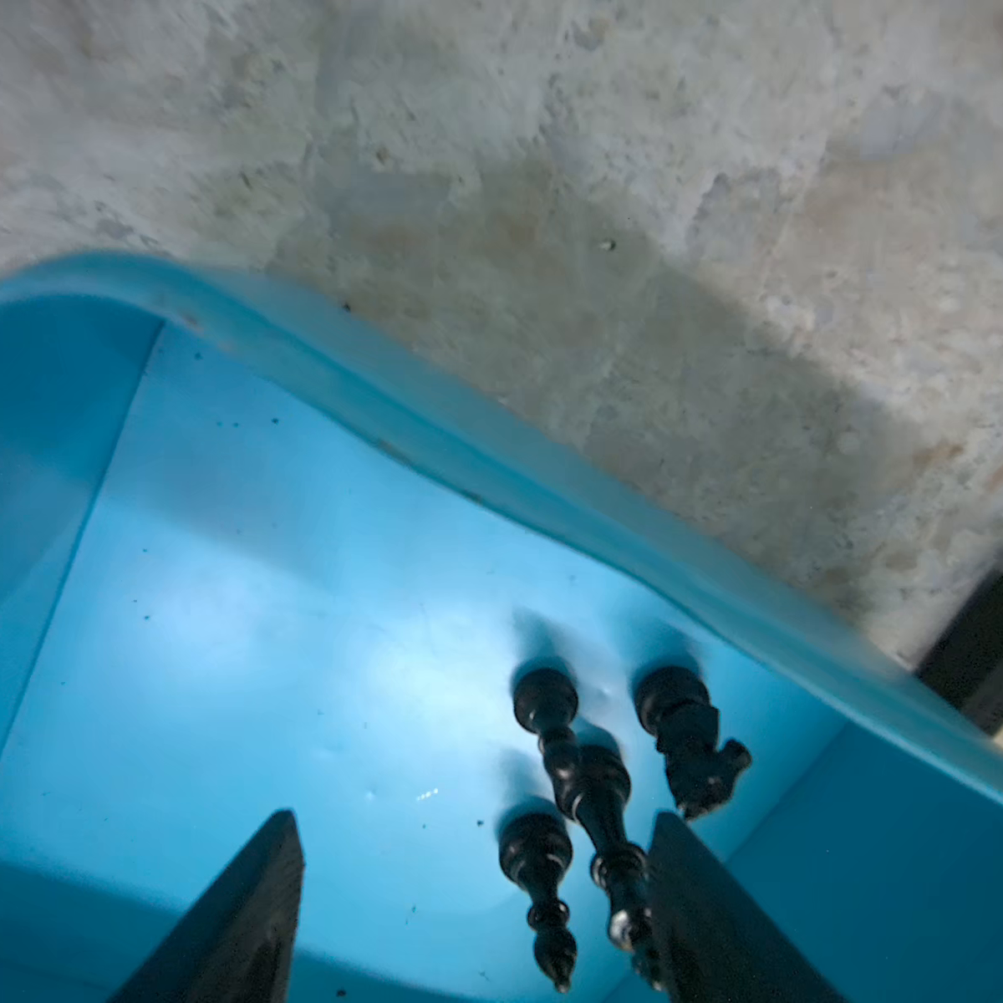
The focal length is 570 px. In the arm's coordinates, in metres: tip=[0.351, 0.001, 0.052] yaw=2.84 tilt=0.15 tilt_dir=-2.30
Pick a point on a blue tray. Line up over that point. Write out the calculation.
Blue tray: pixel (220, 558)
Spot straight below the gripper: (456, 680)
Offset right in the image ≈ -0.050 m
Offset up in the image ≈ 0.033 m
Image right, in the arm's axes = (cos(yaw), sin(yaw)) = (cos(2.84), sin(2.84)) = (-0.955, 0.297)
Image up, in the arm's axes = (-sin(yaw), cos(yaw)) = (-0.297, -0.955)
Move = offset right × image right + offset up × image up = -0.050 × (-0.955, 0.297) + 0.033 × (-0.297, -0.955) = (0.038, -0.046) m
Target = tip + move = (0.351, 0.001) + (0.038, -0.046) = (0.389, -0.045) m
Length of the move = √(0.038² + (-0.046)²) = 0.060 m
Lined up before moving (within 0.02 m)? 0.060 ≥ 0.02, so no
